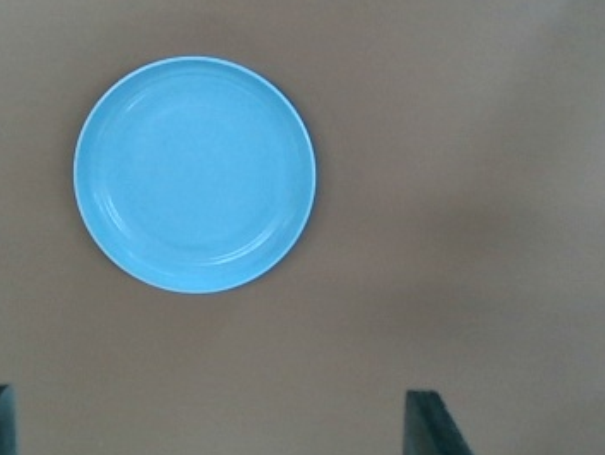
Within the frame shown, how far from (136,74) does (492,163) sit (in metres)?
0.31

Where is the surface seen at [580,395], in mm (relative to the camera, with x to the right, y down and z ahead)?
(256, 154, 646)

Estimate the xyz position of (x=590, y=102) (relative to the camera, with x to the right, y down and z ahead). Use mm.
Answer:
(244, -107, 570)

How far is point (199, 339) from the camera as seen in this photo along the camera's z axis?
60.7 centimetres

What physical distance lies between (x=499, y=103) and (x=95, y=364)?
1.397ft

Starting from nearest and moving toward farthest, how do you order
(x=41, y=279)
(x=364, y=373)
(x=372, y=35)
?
(x=372, y=35) → (x=41, y=279) → (x=364, y=373)

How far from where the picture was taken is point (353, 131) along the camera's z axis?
563 mm

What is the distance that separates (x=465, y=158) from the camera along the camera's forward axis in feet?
1.89

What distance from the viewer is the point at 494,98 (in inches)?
22.18

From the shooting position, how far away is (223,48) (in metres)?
0.54

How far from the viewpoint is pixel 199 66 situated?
0.53m

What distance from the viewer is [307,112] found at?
556 mm

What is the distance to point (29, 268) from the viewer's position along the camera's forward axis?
0.58 meters

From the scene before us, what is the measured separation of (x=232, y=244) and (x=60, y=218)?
151mm

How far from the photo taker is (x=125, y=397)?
0.62 metres

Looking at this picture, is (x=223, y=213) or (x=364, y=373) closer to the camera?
(x=223, y=213)

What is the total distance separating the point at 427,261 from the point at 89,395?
0.33 meters

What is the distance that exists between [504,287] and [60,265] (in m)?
0.40

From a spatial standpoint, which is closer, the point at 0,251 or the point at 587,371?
the point at 0,251

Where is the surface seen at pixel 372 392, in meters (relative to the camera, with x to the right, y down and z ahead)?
(0.064, 0.150, 0.632)

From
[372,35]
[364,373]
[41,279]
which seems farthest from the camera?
[364,373]

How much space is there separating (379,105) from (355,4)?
8.6 cm
